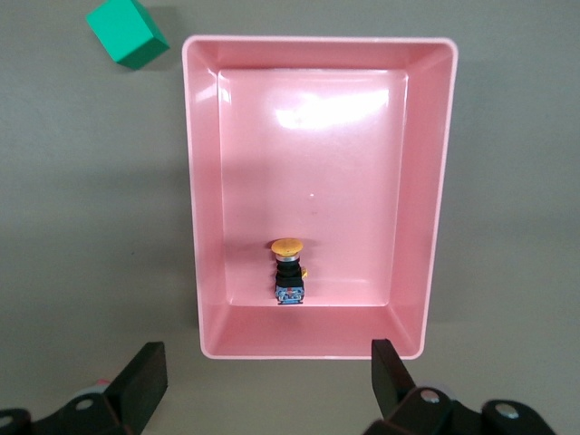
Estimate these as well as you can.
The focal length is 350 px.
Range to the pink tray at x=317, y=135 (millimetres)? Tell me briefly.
Roughly 418 millimeters.

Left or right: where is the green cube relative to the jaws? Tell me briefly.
Left, as far as I can tell.

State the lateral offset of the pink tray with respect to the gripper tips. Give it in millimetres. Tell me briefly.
Estimate: 44 millimeters right.

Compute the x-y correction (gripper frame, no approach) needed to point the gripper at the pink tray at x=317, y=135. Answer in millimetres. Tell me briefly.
It's 44 millimeters right and 129 millimeters up.

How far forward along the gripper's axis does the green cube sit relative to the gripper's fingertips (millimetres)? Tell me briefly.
Approximately 208 millimeters.

